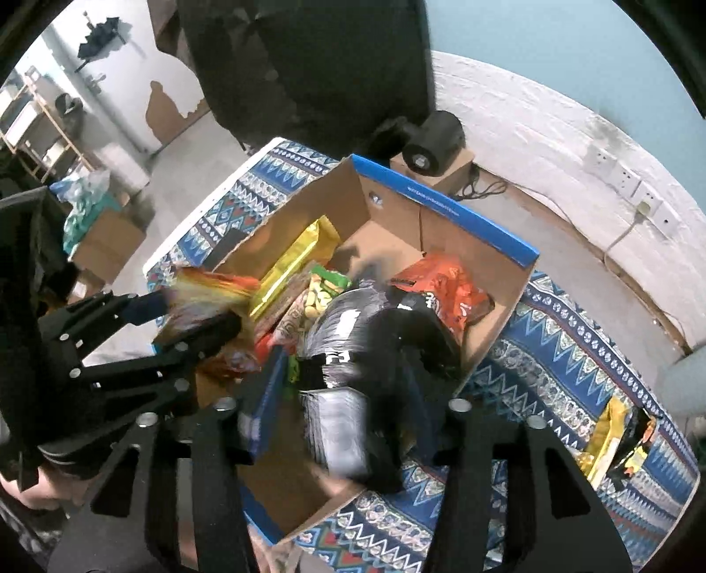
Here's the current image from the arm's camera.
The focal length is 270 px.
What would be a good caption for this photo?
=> Black robotic grippers work over an open cardboard box of colorful packages.
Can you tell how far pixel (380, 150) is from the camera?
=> Around 0.720 m
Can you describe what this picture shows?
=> Black grippers reach over an open cardboard box holding shiny, colorful packages, with a few more packages lying on the patterned cloth beside it and a blue and white wall behind.
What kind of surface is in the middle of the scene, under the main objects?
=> A table with a blue patterned cloth
